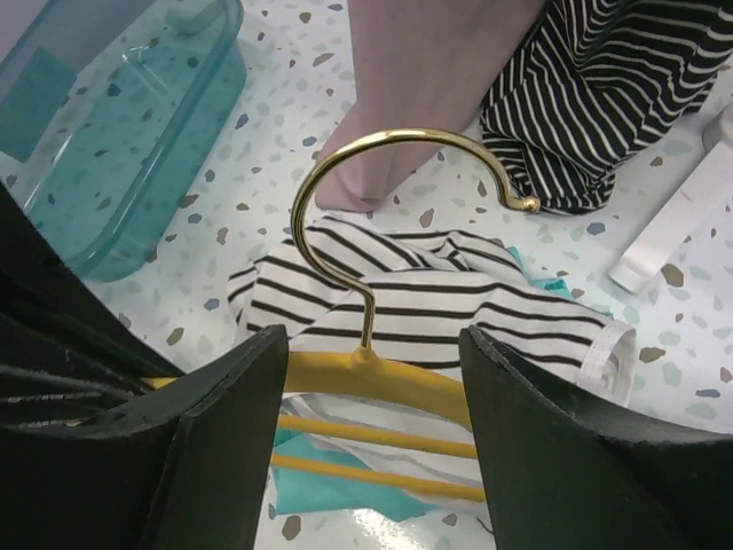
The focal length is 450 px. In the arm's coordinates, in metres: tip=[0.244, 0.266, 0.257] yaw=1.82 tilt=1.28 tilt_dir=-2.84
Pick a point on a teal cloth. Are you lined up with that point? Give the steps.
Teal cloth: at (304, 493)
Going straight down, the gripper lands at: (427, 417)
Error right in the picture ≈ -0.095 m
Error up in the picture ≈ -0.056 m
Picture right, in the arm's axes = (cos(yaw), sin(yaw)) = (cos(1.82), sin(1.82)) = (-0.247, 0.969)
Picture up, in the arm's axes = (-sin(yaw), cos(yaw)) = (-0.969, -0.247)
Move = error right × picture right + error up × picture up = -0.095 × (-0.247, 0.969) + (-0.056) × (-0.969, -0.247) = (0.078, -0.078) m
Target = tip + move = (0.244, 0.266) + (0.078, -0.078) = (0.322, 0.188) m
Length of the move = √(0.078² + (-0.078)²) = 0.110 m
Lined up (within 0.02 m)? 0.110 ≥ 0.02, so no
